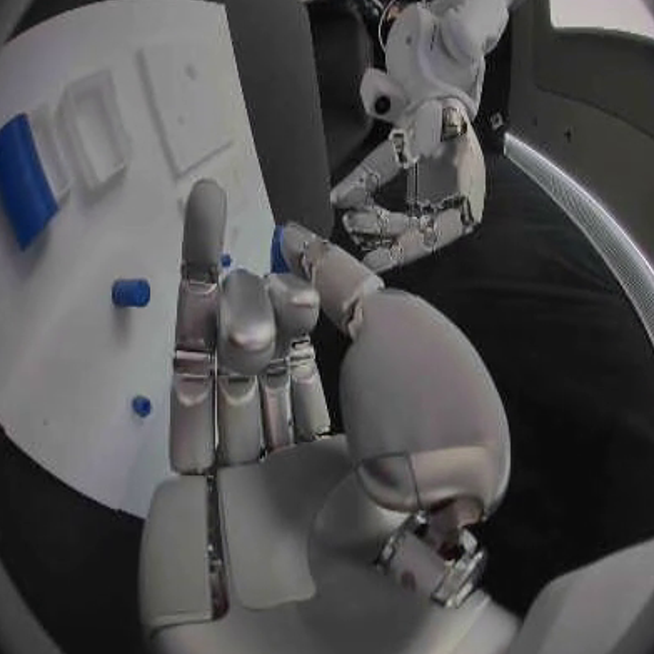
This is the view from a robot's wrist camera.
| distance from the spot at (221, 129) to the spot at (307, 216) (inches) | 12.9 |
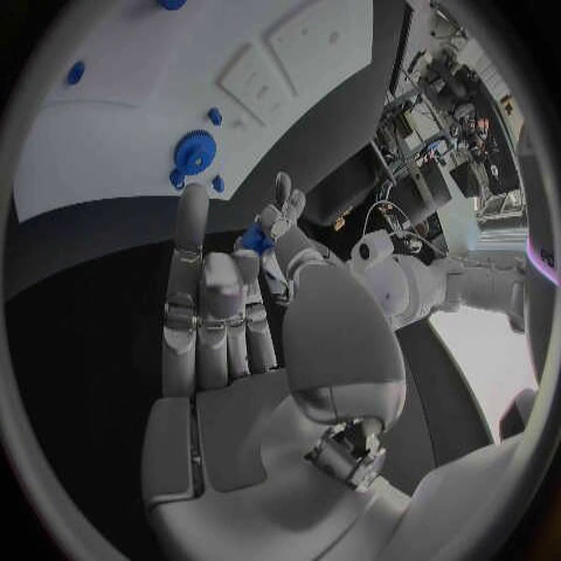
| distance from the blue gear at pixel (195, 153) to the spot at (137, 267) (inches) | 20.9 |
